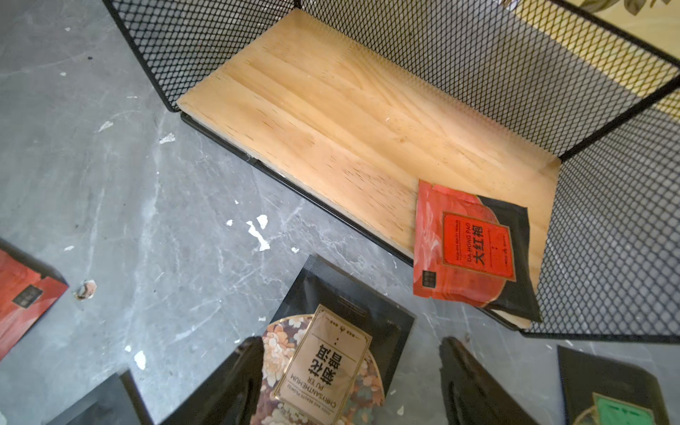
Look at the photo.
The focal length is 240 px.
Question: Need depth of the beige tea bag at (324, 368) from the camera. I need it in cm. Number only.
Answer: 12.6

Question: How far does the point at (325, 306) lie from the point of view of this shot? I need it in cm. Number only.
Answer: 14.7

Question: Find the distance between the point at (430, 359) and the camera. I need it in cm. Number only.
Answer: 15.1

Question: Of the point at (113, 69) and the point at (505, 369), which sits deeper in the scene?
Answer: point at (113, 69)

